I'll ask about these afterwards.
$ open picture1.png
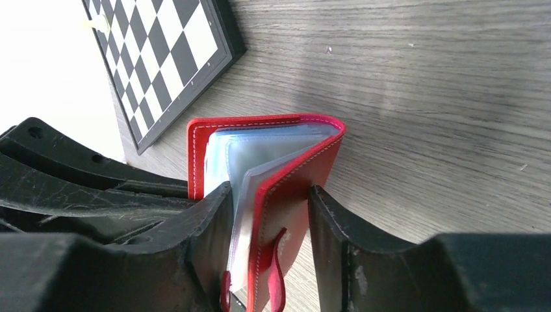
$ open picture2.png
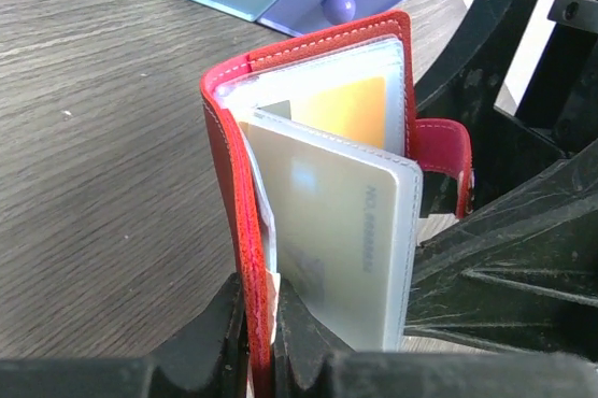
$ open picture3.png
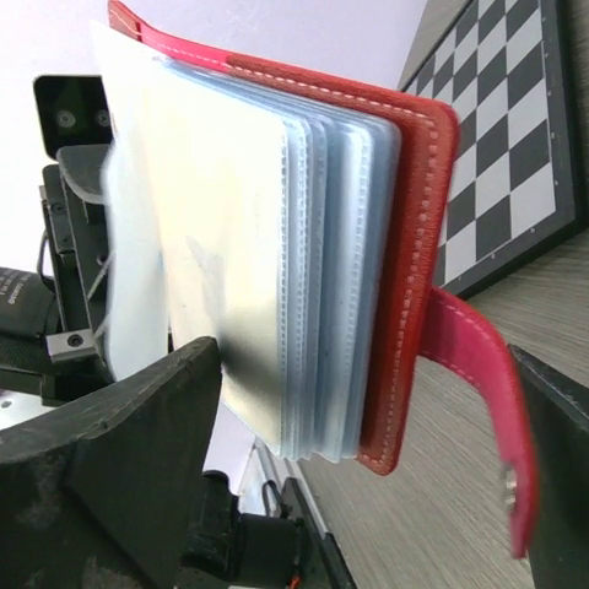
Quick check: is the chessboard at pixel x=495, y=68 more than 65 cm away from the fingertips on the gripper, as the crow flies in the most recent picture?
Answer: no
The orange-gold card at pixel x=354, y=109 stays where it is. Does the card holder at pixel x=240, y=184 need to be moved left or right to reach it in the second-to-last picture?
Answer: right
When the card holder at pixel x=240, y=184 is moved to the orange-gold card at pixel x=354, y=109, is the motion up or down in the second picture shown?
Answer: up
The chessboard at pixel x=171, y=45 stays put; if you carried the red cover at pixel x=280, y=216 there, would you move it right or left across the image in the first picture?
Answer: left
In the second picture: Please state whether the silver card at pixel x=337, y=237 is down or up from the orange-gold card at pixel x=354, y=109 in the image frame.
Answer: down
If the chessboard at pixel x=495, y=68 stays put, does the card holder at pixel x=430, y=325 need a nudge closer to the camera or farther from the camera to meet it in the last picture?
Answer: farther
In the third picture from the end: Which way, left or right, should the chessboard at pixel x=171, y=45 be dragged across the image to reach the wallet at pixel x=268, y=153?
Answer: right
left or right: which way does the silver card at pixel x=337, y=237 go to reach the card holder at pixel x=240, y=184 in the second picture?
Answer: left
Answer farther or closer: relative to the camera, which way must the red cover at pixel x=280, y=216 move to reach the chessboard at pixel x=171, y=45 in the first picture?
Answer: farther
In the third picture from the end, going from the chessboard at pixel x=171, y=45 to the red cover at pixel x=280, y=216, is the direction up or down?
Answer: down
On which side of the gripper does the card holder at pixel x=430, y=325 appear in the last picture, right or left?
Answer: right
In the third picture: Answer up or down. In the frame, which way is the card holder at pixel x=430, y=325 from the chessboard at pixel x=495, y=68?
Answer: down
